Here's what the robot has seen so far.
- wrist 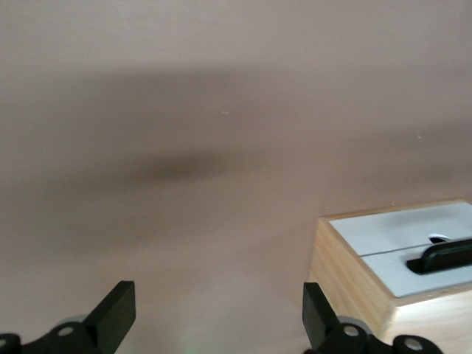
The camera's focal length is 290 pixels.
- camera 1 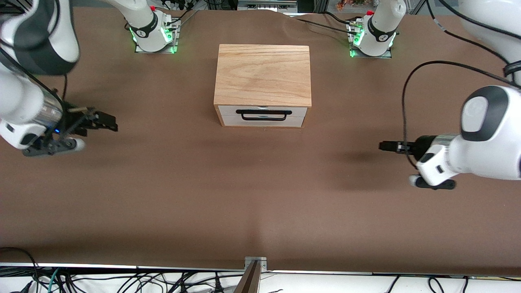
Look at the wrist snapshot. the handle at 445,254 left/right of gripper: Right
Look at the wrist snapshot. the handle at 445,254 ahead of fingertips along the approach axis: 23.5 cm
